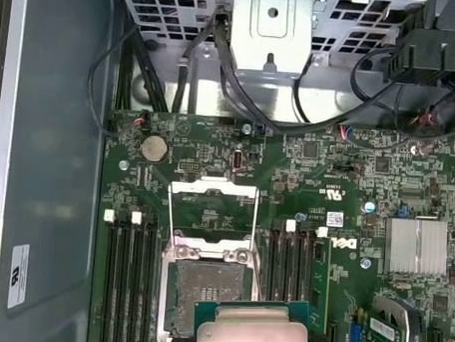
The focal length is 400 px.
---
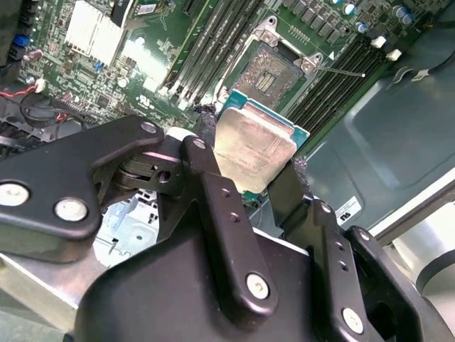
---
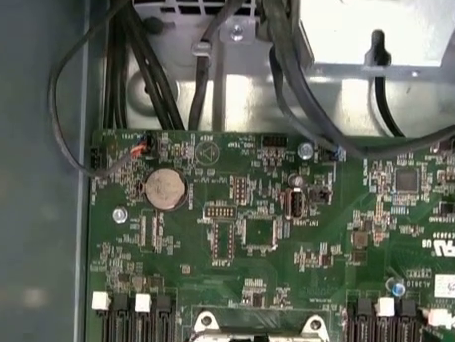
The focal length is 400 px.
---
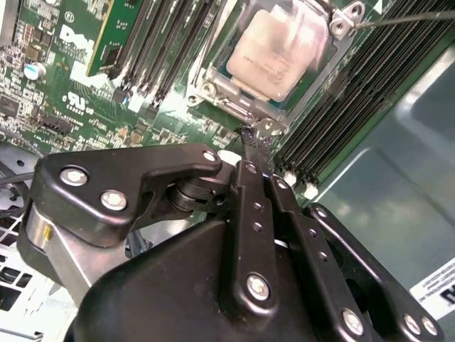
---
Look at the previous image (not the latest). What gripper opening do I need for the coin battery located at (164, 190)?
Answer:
2 centimetres.
